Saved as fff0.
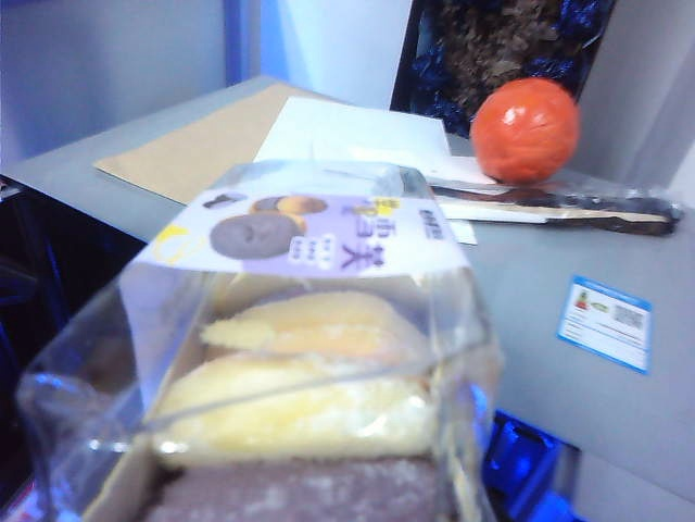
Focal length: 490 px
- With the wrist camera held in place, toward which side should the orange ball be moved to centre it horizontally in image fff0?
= left
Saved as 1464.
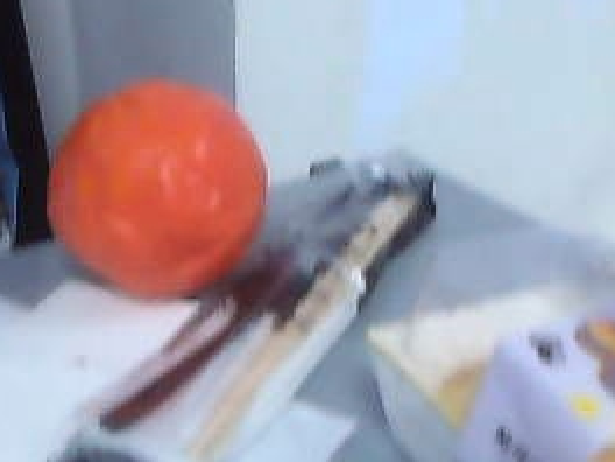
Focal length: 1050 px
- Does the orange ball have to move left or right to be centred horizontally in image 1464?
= right
